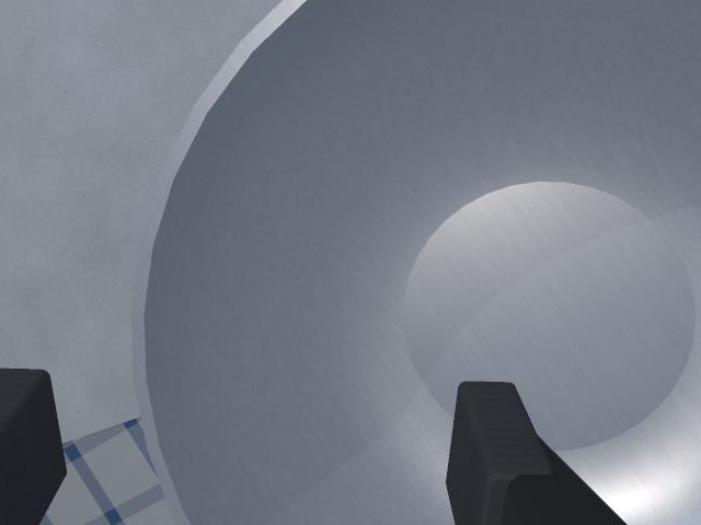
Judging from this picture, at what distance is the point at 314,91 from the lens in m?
0.14

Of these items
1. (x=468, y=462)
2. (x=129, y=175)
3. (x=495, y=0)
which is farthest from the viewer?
(x=129, y=175)

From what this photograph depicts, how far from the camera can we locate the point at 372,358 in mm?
169

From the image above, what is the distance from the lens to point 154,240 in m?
0.13

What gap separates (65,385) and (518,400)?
154mm

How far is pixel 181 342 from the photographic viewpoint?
140mm

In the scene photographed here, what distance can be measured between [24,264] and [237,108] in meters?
0.10

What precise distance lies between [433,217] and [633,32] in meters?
0.06

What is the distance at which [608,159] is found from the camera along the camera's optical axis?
0.494 feet

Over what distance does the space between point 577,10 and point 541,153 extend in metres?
0.03

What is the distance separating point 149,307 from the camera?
130 millimetres

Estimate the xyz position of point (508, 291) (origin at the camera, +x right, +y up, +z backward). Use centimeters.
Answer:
(3.9, -0.7, -16.0)

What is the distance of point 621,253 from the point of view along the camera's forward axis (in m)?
0.15

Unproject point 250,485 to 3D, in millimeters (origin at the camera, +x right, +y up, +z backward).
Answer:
(-24, -53, -151)

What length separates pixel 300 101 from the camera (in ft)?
0.45

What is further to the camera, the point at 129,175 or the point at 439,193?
the point at 129,175

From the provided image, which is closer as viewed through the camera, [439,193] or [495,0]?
[495,0]

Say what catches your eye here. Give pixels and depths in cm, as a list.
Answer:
- bowl (473, 253): 16.1 cm
